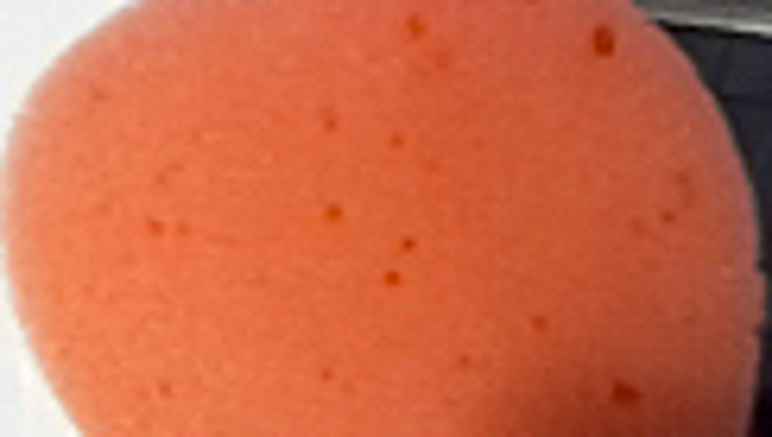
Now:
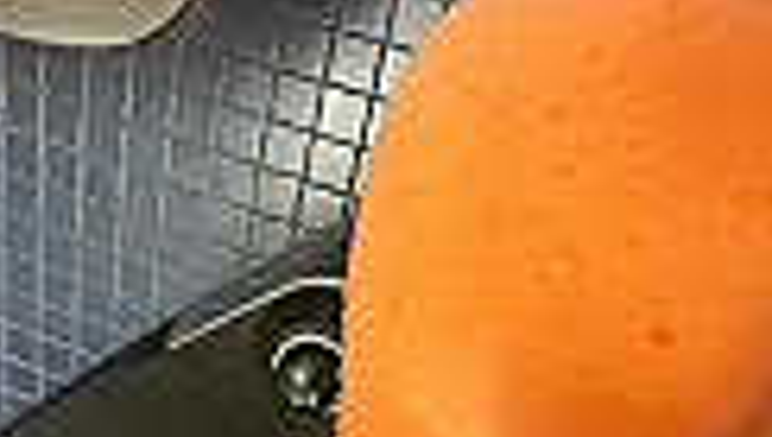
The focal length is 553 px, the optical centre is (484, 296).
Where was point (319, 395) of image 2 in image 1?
out of view
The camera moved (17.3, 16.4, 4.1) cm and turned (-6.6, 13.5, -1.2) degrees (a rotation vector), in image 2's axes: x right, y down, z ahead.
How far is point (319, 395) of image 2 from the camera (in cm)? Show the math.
Match in image 1: out of view, so can't triangulate
Depth ≈ 32.9 cm
